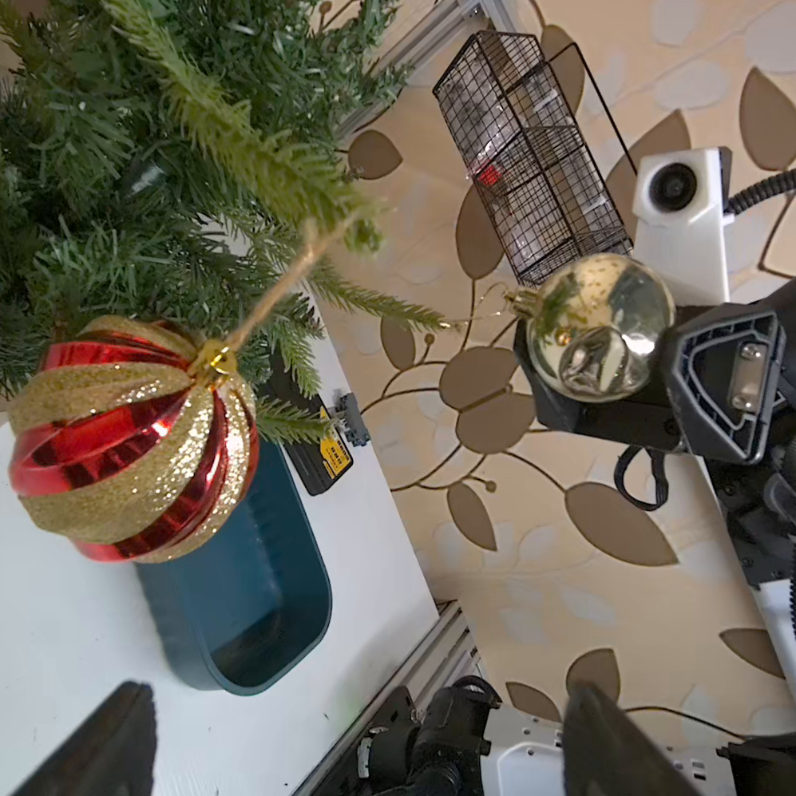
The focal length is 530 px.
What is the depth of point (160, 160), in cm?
24.7
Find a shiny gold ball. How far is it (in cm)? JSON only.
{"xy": [599, 314], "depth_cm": 21.6}
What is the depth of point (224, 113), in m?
0.148
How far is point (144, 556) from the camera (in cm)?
17.4
